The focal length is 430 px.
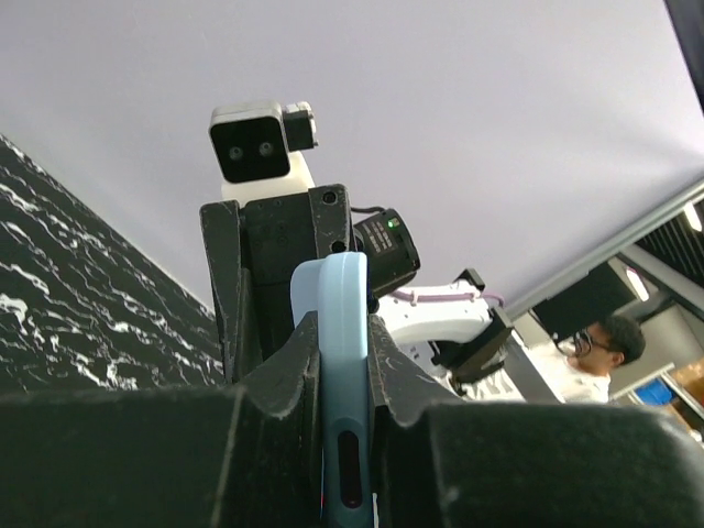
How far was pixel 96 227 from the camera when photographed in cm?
71.0

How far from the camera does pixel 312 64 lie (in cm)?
70.2

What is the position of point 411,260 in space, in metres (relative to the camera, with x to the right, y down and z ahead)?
(0.045, -0.006, 0.329)

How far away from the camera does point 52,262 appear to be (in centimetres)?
59.4

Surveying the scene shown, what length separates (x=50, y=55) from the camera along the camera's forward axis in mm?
679

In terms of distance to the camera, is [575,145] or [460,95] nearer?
[460,95]

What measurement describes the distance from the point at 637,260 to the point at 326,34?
5398mm

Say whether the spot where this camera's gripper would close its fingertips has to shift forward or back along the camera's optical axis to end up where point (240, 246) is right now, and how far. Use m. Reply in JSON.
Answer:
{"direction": "forward", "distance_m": 0.078}

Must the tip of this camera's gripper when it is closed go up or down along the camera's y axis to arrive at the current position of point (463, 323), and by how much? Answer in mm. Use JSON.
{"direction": "down", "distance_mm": 44}

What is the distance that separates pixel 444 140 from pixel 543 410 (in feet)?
2.59

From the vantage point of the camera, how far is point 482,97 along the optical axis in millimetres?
739

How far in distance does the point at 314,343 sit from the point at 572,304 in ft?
3.40

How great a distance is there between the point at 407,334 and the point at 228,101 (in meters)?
0.52

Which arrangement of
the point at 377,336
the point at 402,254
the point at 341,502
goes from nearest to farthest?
the point at 341,502 < the point at 377,336 < the point at 402,254

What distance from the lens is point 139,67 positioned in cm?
69.3

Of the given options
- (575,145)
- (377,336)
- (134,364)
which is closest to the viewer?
(377,336)

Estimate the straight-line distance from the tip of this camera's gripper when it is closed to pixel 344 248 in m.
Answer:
0.08

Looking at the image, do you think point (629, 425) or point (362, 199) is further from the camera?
point (362, 199)

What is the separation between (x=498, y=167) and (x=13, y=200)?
78.7 cm

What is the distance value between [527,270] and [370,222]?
0.68 meters

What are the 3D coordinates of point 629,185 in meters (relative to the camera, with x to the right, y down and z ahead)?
(0.541, -0.162, 0.832)

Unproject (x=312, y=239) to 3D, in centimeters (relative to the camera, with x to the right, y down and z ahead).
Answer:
(-2.3, -1.6, 24.3)

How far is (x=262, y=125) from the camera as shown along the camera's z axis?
244mm

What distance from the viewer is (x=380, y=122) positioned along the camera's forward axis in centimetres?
75.0

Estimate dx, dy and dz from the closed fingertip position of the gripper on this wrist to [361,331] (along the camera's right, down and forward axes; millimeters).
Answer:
(4, -4, -48)

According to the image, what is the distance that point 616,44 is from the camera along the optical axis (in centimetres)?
70.8

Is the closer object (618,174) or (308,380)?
(308,380)
